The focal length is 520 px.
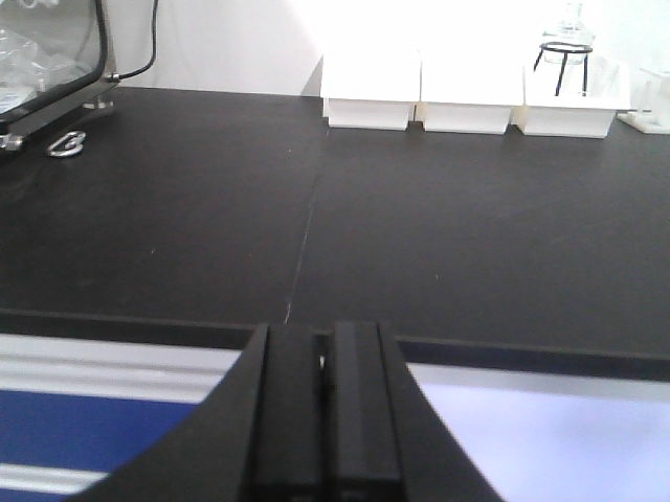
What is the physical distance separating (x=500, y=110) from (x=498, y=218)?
318 millimetres

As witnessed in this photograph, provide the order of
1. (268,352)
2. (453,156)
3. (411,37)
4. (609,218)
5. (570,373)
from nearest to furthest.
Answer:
(268,352), (570,373), (609,218), (453,156), (411,37)

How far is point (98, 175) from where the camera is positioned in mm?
642

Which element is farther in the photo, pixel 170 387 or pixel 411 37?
pixel 411 37

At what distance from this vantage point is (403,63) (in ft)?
2.693

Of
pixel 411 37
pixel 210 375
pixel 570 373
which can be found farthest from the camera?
pixel 411 37

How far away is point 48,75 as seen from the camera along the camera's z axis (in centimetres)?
78.6

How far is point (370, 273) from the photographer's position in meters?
0.457

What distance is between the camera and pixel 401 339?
380mm

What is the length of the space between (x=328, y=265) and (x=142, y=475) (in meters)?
0.401

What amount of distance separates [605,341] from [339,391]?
1.187 feet

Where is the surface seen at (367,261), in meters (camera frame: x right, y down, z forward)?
(0.042, 0.029, 0.475)

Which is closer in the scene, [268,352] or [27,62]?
[268,352]

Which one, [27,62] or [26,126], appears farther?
[27,62]

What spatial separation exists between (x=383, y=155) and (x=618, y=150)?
35.8cm

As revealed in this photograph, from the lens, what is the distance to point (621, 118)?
921mm

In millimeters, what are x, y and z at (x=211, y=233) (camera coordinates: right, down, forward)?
(-110, 3, 515)

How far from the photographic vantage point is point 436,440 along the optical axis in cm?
7.8

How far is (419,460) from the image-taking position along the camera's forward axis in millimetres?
74

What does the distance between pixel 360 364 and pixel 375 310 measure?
31.6cm

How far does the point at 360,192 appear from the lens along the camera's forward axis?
0.613 m

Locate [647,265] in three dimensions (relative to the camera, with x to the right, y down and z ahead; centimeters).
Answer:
(30.0, 3.2, 48.2)

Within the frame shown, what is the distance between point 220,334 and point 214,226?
16.3 centimetres
